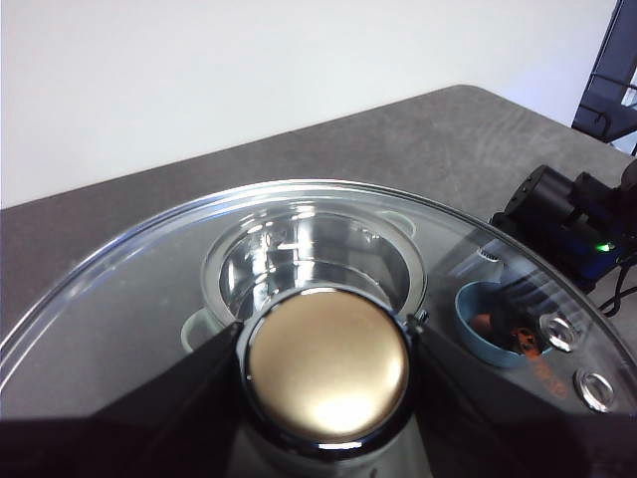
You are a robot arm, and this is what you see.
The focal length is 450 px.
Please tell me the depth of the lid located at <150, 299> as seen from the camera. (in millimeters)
approx. 183 millimeters
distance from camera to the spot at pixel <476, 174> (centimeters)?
approx. 87 centimeters
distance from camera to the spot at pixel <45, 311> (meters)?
approx. 0.17 meters
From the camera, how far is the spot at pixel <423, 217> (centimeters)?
approx. 22 centimeters
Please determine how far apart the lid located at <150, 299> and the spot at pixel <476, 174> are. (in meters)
approx. 0.79 meters
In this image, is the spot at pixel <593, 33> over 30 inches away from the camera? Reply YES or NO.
YES
